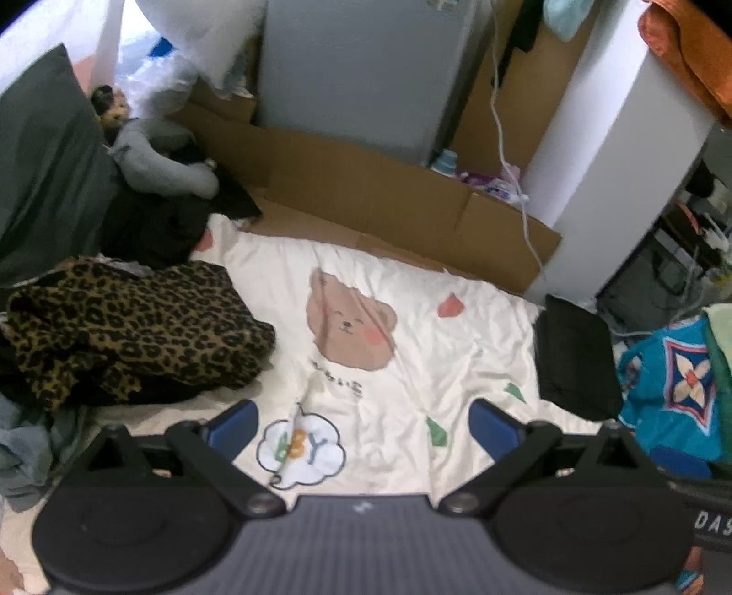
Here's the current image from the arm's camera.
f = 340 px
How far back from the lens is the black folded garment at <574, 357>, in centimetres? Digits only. 65.9
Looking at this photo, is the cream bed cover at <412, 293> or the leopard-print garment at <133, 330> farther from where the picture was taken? cream bed cover
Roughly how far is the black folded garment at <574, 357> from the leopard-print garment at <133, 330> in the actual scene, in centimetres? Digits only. 84.7
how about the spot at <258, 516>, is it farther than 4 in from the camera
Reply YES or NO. NO
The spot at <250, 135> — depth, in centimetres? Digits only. 70.3
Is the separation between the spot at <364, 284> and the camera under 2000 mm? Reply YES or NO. YES
